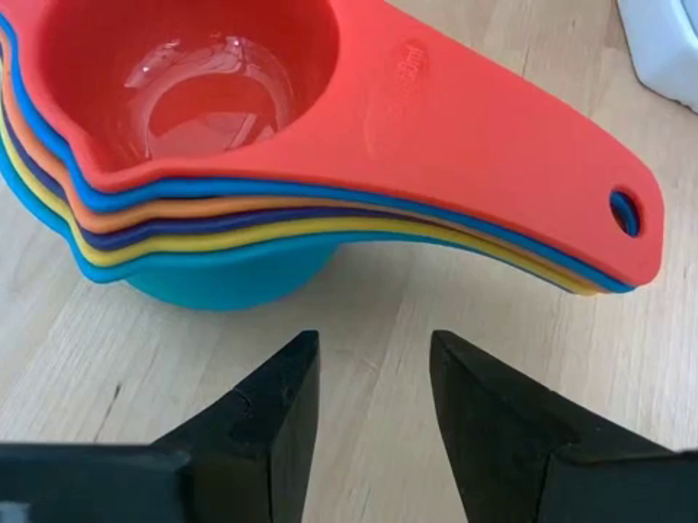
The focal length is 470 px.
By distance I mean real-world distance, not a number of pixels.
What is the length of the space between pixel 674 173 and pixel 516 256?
0.407 ft

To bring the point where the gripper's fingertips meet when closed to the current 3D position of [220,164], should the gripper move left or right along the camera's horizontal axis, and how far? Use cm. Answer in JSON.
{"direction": "left", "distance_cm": 2.6}

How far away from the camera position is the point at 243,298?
12.8 centimetres

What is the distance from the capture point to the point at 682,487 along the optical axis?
4.0 centimetres

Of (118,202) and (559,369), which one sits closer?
(118,202)

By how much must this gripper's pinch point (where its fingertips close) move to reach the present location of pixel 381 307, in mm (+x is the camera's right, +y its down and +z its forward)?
(4, -6, 35)

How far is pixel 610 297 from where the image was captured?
154 millimetres

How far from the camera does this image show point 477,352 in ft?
0.308

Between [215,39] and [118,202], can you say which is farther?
[215,39]

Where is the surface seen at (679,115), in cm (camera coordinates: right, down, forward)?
(12.8, -5.7, 18.7)

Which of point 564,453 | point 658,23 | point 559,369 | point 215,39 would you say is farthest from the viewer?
point 658,23

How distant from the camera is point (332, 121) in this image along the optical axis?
0.079m

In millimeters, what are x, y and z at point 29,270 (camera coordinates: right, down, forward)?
(-96, 3, 136)

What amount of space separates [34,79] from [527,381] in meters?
0.096

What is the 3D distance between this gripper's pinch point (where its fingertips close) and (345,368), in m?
0.029

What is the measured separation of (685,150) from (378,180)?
0.162 metres

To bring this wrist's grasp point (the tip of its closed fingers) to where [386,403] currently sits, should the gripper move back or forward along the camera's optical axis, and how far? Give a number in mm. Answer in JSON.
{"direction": "forward", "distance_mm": 24}

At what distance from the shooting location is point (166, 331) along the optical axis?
0.134m

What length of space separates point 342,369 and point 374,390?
0.011 metres

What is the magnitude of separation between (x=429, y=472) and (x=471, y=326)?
0.044 meters

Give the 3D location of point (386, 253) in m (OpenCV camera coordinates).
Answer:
(0.012, -0.003, 0.152)

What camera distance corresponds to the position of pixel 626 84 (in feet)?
0.628

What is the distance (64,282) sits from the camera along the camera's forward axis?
0.446ft

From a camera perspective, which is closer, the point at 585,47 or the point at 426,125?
the point at 426,125

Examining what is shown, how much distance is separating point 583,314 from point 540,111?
0.263ft

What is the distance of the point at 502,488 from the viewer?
7.1cm

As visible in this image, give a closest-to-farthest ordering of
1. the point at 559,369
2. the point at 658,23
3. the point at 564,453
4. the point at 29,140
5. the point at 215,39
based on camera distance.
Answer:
the point at 564,453, the point at 29,140, the point at 215,39, the point at 559,369, the point at 658,23
